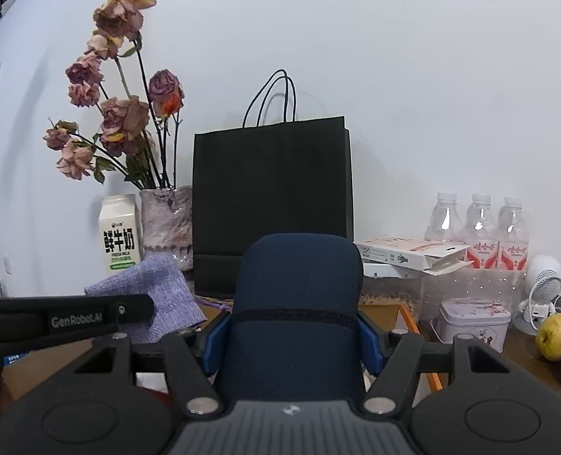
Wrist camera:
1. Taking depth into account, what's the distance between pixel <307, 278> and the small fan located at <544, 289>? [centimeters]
46.3 centimeters
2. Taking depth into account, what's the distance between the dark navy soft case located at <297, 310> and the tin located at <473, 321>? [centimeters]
33.8 centimeters
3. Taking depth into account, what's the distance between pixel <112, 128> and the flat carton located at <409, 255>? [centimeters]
46.3 centimeters
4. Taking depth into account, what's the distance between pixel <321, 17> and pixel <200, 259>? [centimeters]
49.9 centimeters
